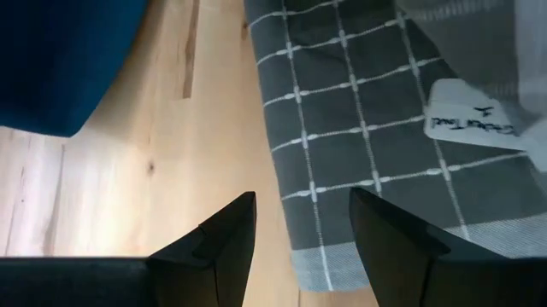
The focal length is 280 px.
d(the white sewn-in label seen at (470,120), the spot at pixel (157,43)) (inches) = 10.2
depth of the spot at pixel (21,166) (inches) = 13.2
the white sewn-in label seen at (470,120) z-depth (inches) = 5.3
the spot at pixel (157,43) observed depth (inches) = 10.3
viewer distance to the spot at pixel (154,54) (inches) = 10.3
point-to-point distance the spot at pixel (135,225)–the spot at pixel (246,240) (inches) = 7.5
